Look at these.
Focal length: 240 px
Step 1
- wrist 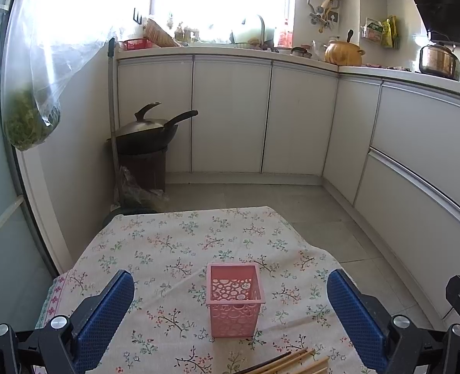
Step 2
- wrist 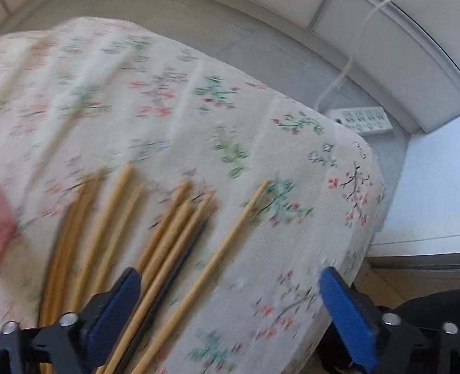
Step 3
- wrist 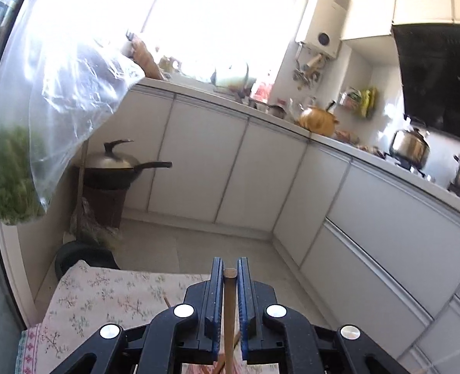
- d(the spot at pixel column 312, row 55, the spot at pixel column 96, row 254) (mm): 1981
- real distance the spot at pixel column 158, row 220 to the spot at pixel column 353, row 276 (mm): 1050
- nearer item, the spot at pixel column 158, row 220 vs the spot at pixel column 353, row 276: spot at pixel column 353, row 276
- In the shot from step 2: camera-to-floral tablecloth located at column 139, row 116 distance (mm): 189
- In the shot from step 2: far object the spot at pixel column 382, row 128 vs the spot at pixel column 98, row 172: spot at pixel column 382, row 128
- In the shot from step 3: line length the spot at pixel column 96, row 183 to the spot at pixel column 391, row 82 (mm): 1964
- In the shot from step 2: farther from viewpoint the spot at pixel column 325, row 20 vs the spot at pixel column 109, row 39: spot at pixel column 325, row 20
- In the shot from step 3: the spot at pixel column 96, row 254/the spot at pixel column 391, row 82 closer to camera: spot at pixel column 96, row 254
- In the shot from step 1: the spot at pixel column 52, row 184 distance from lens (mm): 564
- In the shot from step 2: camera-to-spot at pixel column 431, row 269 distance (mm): 299
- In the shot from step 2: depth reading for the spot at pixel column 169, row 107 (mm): 195
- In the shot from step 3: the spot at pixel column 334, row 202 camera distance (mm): 1073
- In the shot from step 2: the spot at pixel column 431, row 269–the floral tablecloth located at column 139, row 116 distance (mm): 506
